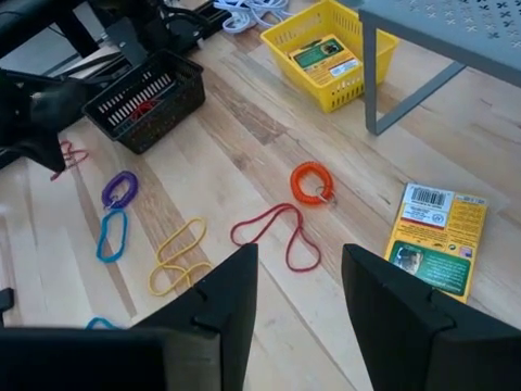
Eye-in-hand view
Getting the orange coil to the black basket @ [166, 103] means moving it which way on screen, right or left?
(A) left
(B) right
A
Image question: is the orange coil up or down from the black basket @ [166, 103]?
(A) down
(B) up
A
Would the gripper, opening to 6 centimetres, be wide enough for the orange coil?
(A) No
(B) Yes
B
